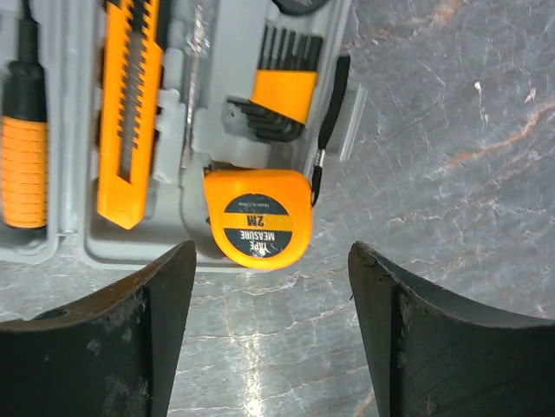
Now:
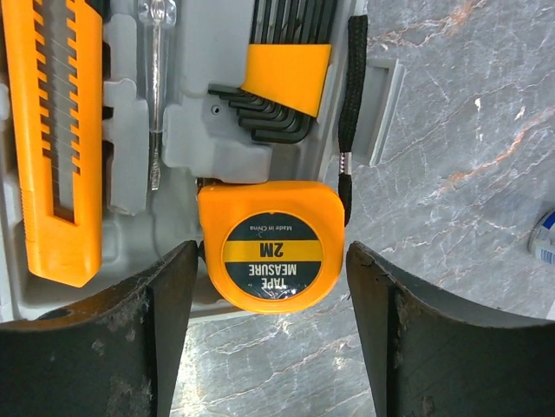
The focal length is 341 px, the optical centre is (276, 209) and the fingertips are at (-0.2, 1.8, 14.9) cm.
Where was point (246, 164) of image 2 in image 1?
[251, 154]
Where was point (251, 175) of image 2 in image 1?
[254, 162]
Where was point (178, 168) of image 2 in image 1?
[202, 153]
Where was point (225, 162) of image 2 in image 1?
[235, 151]
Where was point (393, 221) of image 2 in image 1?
[399, 192]
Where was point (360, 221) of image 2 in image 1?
[365, 190]
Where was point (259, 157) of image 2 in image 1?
[261, 150]
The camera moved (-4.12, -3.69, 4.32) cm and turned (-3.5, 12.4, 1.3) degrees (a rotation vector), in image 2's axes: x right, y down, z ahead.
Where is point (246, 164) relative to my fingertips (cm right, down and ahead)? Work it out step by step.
Match in image 1: (251, 154)
Lens distortion: small
Without the rotation = (251, 154) rotated by (3.5, -12.4, -1.3) degrees = (172, 131)
Parallax in x = 172 - 246 = -74 px
Pixels from centre = 172 - 276 = -104 px
Depth = (focal length * move right - pixels from centre * move ahead) / parallax = (341 * (-4.12) - (-104) * 4.32) / (-74) = (-1404.92 - (-449.28)) / (-74) = -955.64 / (-74) = 12.9 cm
Right of the camera = (x - centre x) * depth / focal length = (246 - 276) * 12.9 / 341 = -1.1 cm
Down from the camera = (y - centre y) * depth / focal length = (164 - 209) * 12.9 / 341 = -1.7 cm
From the fingertips = (right, down, depth) - fingertips = (-1.1, -1.7, 12.9) - (-0.2, 1.8, 14.9) = (-0.9, -3.5, -2.0) cm
If I closed now, would that point be between the fingertips? no
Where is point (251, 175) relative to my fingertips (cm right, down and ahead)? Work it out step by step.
Match in image 1: (254, 162)
Lens distortion: small
Without the rotation = (254, 162) rotated by (3.5, -12.4, -1.3) degrees = (176, 140)
Parallax in x = 176 - 251 = -75 px
Pixels from centre = 176 - 276 = -100 px
Depth = (focal length * move right - pixels from centre * move ahead) / parallax = (341 * (-4.12) - (-100) * 4.32) / (-75) = (-1404.92 - (-432)) / (-75) = -972.92 / (-75) = 13.0 cm
Right of the camera = (x - centre x) * depth / focal length = (251 - 276) * 13.0 / 341 = -1.0 cm
Down from the camera = (y - centre y) * depth / focal length = (175 - 209) * 13.0 / 341 = -1.3 cm
From the fingertips = (right, down, depth) - fingertips = (-1.0, -1.3, 13.0) - (-0.2, 1.8, 14.9) = (-0.8, -3.1, -1.9) cm
If I closed now, would that point be between the fingertips? no
